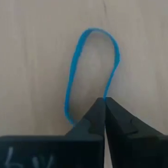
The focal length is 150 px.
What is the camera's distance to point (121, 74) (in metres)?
0.109

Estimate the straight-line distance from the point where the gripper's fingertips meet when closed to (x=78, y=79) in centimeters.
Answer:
2.7

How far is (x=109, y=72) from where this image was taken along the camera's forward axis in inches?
4.29

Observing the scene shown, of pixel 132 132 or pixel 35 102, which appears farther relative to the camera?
pixel 35 102

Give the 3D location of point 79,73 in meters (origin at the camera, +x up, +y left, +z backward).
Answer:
(0.008, 0.003, -0.109)

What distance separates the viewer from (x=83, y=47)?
0.110 m

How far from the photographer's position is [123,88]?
0.108m

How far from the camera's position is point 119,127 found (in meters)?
0.067

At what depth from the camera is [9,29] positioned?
0.366 ft

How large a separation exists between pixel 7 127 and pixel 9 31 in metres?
0.069

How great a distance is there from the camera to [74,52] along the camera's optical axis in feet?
0.361

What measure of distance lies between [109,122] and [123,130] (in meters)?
0.019

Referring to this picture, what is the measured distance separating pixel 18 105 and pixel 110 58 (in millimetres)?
74

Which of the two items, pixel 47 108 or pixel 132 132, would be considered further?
pixel 47 108

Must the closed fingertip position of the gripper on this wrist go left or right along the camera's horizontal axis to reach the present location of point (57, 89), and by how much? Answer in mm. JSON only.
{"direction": "left", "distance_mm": 32}

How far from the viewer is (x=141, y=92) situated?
108 mm

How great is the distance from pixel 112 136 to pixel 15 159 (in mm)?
54

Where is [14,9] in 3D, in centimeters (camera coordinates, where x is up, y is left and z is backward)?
(5.5, 5.1, -11.2)

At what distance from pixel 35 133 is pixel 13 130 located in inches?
0.62

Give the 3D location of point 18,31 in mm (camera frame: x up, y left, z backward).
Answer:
(38, 48, -111)

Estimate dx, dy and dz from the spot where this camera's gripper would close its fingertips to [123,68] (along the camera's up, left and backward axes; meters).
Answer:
(0.029, -0.015, 0.000)

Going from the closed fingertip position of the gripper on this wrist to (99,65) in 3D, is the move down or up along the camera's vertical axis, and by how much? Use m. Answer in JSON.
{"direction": "up", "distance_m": 0.031}

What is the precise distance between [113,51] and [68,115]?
0.057 meters

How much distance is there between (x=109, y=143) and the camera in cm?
8.7

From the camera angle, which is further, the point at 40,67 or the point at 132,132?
the point at 40,67
